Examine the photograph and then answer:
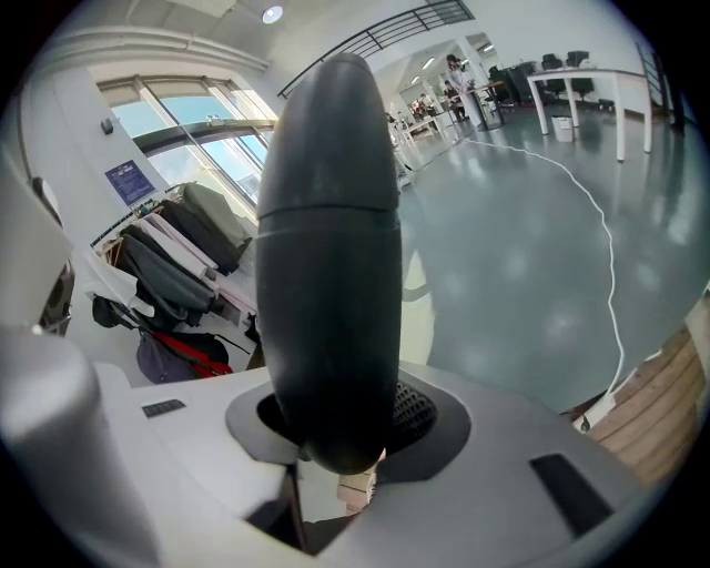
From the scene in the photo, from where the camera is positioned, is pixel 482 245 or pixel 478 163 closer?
pixel 482 245

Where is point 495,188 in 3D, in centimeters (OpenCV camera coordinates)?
(114.2, -70.9, 99.8)

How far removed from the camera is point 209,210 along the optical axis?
870mm

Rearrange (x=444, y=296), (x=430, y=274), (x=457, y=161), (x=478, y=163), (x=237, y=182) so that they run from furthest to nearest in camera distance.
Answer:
(x=237, y=182) > (x=457, y=161) > (x=478, y=163) > (x=430, y=274) > (x=444, y=296)

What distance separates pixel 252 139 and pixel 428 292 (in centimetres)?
396.1

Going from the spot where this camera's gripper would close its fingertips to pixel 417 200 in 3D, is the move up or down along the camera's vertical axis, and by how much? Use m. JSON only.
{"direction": "up", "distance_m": 0.858}

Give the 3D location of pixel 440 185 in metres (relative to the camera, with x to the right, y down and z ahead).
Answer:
(0.935, -0.962, 1.521)

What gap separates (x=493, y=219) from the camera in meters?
0.86

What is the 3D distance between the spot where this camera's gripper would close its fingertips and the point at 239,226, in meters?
1.27

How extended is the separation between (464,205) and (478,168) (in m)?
0.76

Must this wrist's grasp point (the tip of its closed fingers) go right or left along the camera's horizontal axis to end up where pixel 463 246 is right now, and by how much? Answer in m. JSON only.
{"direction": "right", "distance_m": 0.677}

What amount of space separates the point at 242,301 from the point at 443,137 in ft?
16.52

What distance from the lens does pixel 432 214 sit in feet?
4.22

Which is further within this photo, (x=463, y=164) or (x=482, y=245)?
(x=463, y=164)

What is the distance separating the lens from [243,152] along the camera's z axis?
2145 millimetres

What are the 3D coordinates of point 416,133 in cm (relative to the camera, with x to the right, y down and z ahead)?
(239.4, -535.9, 488.9)

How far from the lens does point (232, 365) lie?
3.231 feet

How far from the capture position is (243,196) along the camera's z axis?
1969 mm

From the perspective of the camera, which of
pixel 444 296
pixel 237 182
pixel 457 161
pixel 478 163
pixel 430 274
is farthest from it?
pixel 237 182

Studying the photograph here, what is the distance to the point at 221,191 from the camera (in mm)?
1739

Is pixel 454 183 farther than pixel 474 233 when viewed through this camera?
Yes

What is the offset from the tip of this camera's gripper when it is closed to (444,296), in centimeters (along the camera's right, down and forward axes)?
(47.4, 5.1, 67.9)

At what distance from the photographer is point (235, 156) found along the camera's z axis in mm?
2022

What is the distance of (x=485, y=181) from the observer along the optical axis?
3.669ft

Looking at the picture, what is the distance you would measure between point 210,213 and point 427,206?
1743 millimetres

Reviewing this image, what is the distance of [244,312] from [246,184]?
214.2 cm

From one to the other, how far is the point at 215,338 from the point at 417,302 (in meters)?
1.35
